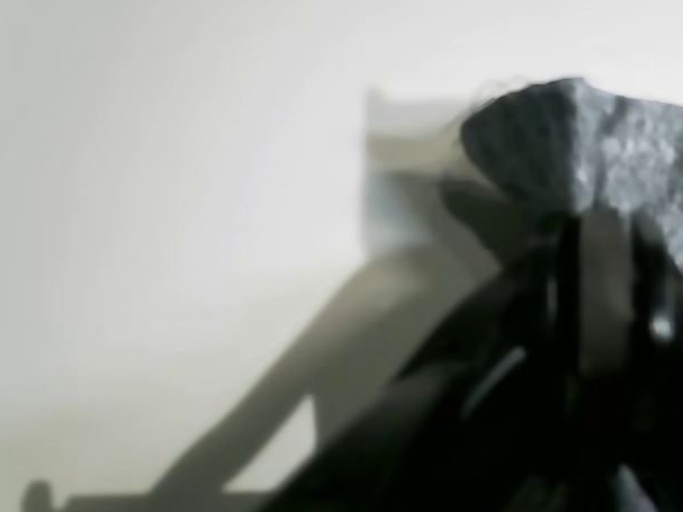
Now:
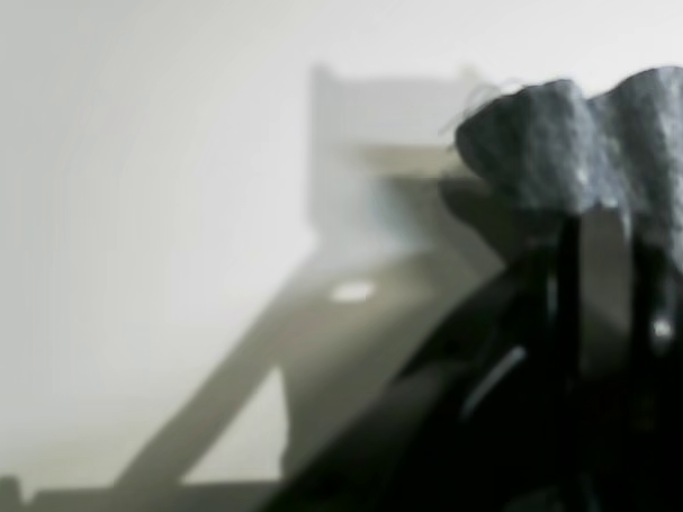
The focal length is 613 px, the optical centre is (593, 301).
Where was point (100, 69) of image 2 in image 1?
[262, 66]
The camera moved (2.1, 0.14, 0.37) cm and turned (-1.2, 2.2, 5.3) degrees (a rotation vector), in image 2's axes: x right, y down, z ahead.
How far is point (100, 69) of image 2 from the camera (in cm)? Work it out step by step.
Same point in image 1: (262, 66)
Lens distortion: small
Corrected for the turn = (262, 66) rotated by (1.2, -2.2, -5.3) degrees = (206, 79)
Parallax in x = 206 - 100 = 106 px
Pixels from centre = 206 - 593 = -387 px
Depth = (focal length * move right - pixels from centre * move ahead) / parallax = (613 * 2.1 - (-387) * 0.37) / 106 = (1287.3 - (-143.19)) / 106 = 1430.49 / 106 = 13.5 cm
